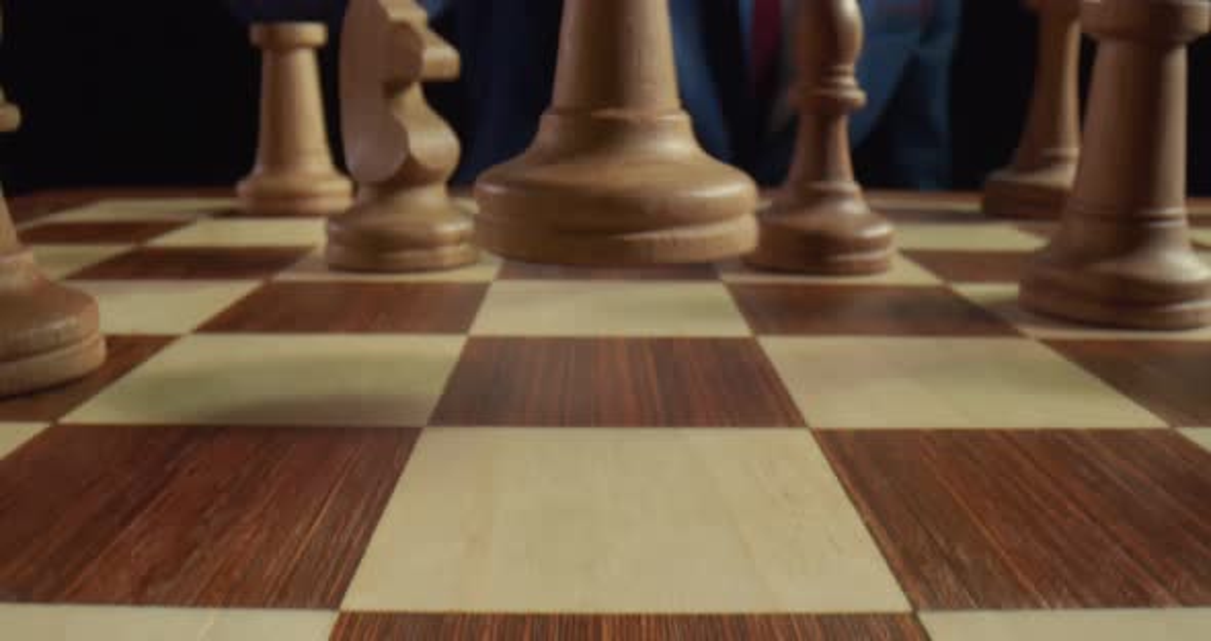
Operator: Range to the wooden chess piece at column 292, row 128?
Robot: around 0.506 m
